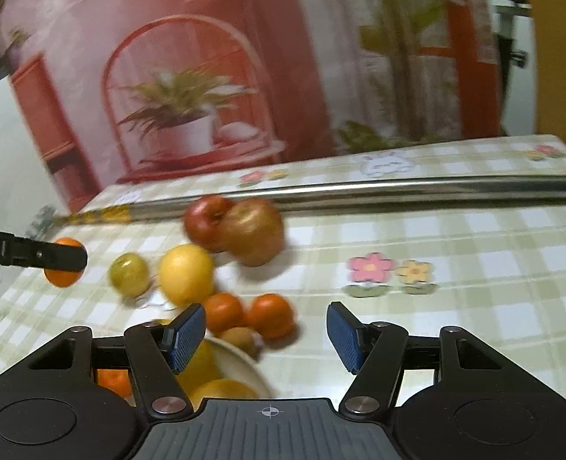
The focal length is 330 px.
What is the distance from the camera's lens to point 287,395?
0.662 ft

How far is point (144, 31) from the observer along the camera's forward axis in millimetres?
578

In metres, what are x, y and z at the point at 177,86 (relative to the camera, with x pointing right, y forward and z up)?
(-0.228, 0.654, 0.316)

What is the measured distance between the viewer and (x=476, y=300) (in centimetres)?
22.0

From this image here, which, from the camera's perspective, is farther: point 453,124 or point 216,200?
point 453,124

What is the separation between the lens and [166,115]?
0.699 meters

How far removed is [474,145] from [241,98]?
0.466m

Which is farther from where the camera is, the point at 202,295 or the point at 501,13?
the point at 501,13

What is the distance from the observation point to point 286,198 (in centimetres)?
37.8

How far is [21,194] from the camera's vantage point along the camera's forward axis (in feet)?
3.642

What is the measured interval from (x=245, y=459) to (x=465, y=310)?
226 millimetres

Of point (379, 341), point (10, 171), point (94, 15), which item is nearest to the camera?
point (379, 341)

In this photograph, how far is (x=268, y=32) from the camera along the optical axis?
567mm

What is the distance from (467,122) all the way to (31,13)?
1.114 metres

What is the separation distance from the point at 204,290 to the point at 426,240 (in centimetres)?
20.7

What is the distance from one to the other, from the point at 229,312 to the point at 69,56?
0.794m

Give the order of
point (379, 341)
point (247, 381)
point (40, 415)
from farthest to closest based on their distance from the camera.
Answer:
point (247, 381) > point (379, 341) > point (40, 415)

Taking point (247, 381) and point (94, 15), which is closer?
point (247, 381)

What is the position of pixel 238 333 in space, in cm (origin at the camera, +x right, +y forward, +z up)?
(-3.3, 23.3, -7.6)

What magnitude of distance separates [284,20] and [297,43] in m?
0.054

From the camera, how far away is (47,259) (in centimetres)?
18.5

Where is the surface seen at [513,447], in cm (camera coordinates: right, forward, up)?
(4.1, 3.8, -3.8)

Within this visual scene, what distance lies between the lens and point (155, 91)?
66.7cm
